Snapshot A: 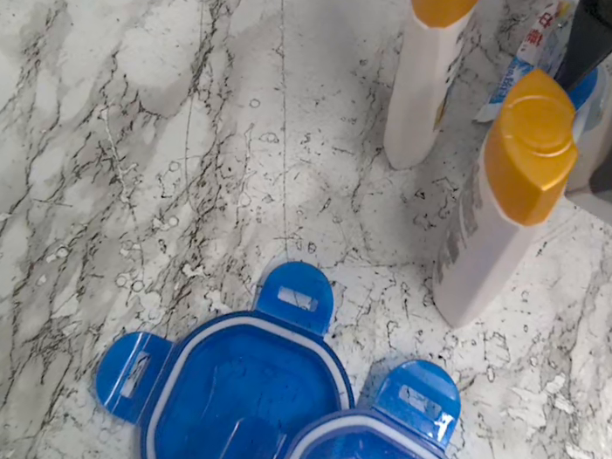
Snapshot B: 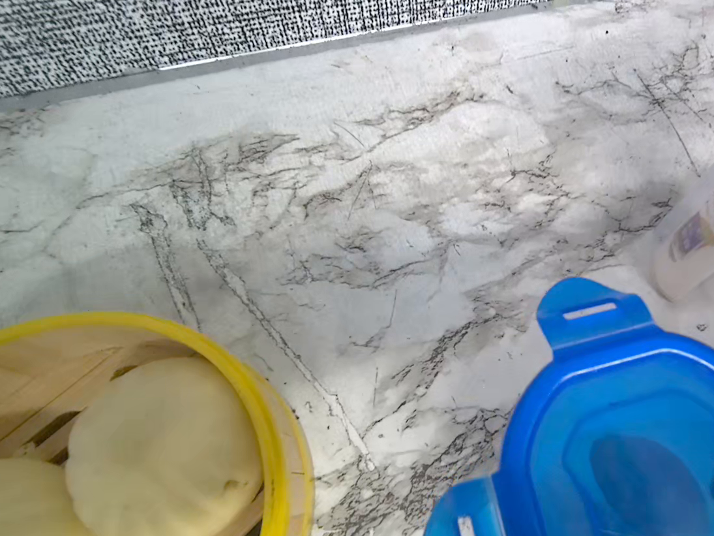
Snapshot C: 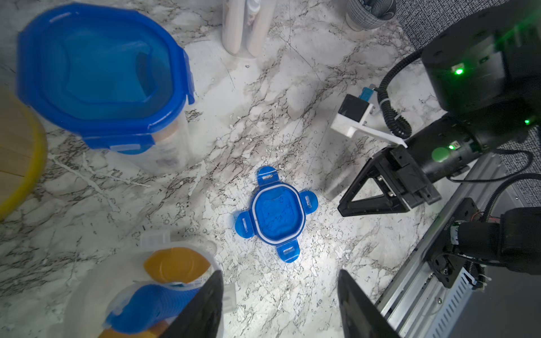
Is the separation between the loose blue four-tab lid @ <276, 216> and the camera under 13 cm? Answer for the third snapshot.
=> no
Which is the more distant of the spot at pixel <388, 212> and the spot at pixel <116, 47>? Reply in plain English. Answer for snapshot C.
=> Comparing the spot at pixel <388, 212> with the spot at pixel <116, 47>, the object at greater depth is the spot at pixel <388, 212>.
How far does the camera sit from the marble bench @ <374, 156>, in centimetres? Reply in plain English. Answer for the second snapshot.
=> Looking through the camera, the marble bench @ <374, 156> is about 31.1 cm away.
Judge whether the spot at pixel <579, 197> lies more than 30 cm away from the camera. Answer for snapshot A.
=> no
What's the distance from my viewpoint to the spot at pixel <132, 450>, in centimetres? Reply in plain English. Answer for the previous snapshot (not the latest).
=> Judging by eye, the spot at pixel <132, 450> is 18.8 cm from the camera.
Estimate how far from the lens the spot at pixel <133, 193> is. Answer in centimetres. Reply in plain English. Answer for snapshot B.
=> The depth of the spot at pixel <133, 193> is 31.1 cm.
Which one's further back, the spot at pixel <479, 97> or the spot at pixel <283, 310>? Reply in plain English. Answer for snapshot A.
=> In terms of distance to the camera, between the spot at pixel <479, 97> and the spot at pixel <283, 310> the larger belongs to the spot at pixel <479, 97>.
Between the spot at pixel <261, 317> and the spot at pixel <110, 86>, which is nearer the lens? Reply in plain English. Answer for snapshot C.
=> Between the spot at pixel <110, 86> and the spot at pixel <261, 317>, the one closer to the camera is the spot at pixel <110, 86>.
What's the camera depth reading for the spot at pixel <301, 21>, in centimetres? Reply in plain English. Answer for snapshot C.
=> Along the camera's viewing axis, the spot at pixel <301, 21> is 36.4 cm out.
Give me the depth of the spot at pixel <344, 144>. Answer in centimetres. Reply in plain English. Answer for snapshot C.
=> The camera is separated from the spot at pixel <344, 144> by 34.3 cm.
